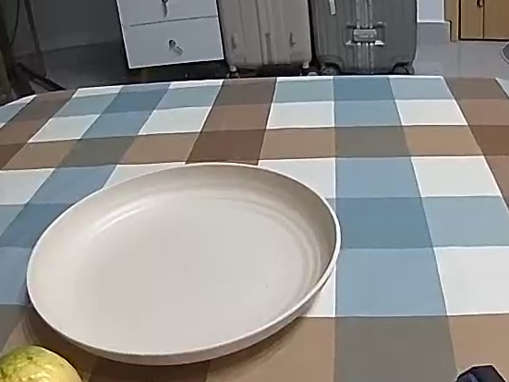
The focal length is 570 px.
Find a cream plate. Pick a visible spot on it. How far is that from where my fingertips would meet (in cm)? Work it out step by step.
Where the fingertips would meet: pixel (220, 372), depth ≈ 12.9 cm
Cream plate: pixel (176, 266), depth ≈ 37.2 cm
Forward = object depth − fingertip depth = 37.2 − 12.9 = 24.3 cm
Right of the fingertips ≈ -2.6 cm
Down from the fingertips ≈ -0.3 cm
Straight-line distance = √(forward² + right² + down²) = √(24.3² + (-2.6)² + (-0.3)²) = 24.4 cm
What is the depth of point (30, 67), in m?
2.39
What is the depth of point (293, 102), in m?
0.59
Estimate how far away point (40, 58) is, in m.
2.39
